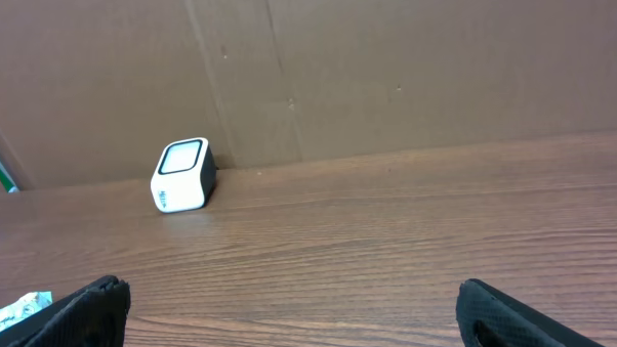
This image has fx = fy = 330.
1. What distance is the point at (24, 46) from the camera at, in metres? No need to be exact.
approximately 0.68 metres
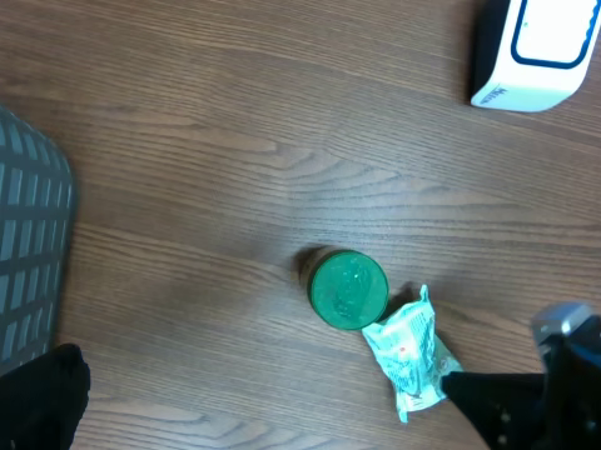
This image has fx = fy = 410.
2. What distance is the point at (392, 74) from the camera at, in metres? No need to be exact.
approximately 0.43 metres
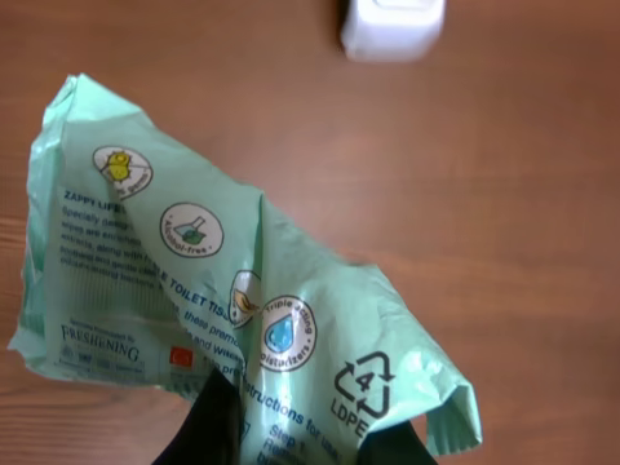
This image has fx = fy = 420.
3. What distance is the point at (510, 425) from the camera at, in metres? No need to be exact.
approximately 0.49 metres
